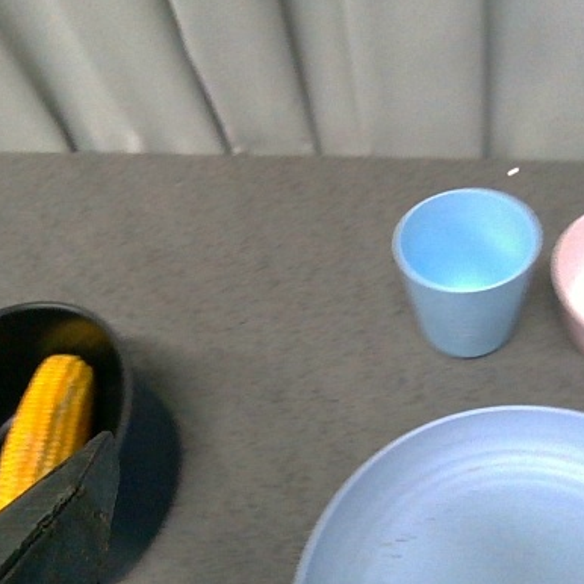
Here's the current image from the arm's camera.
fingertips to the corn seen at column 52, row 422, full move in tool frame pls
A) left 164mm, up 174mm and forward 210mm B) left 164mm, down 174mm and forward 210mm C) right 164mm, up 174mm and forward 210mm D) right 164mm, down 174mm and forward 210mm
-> B
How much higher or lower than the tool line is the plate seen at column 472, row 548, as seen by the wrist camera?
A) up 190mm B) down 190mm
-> B
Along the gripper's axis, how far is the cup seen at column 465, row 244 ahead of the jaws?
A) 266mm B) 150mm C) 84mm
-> A
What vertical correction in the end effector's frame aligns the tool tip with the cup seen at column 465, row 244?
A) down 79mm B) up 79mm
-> A
